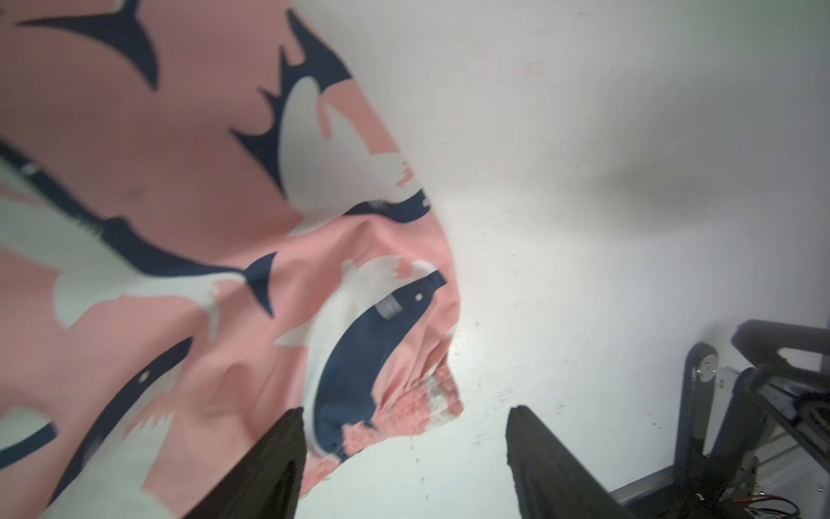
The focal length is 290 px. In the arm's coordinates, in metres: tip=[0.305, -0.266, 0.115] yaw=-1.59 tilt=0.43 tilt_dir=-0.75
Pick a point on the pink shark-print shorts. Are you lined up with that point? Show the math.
Pink shark-print shorts: pixel (229, 276)
Where the gripper would land: (365, 312)
Offset right in the image ~ -0.079 m
Offset up in the image ~ 0.027 m
Image right, in the arm's axes = (cos(yaw), sin(yaw)) = (cos(-1.59), sin(-1.59)) = (-0.019, -1.000)
Image up, in the arm's axes = (-sin(yaw), cos(yaw)) = (1.000, -0.019)
Move = offset right * image right + offset up * image up = -0.079 * (-0.019, -1.000) + 0.027 * (1.000, -0.019) = (0.029, 0.078) m
Target = tip + move = (0.305, -0.266) + (0.029, 0.078) = (0.334, -0.188) m
Distance to move = sqrt(0.029**2 + 0.078**2) = 0.083 m
Lined up (within 0.02 m)? 0.083 >= 0.02, so no
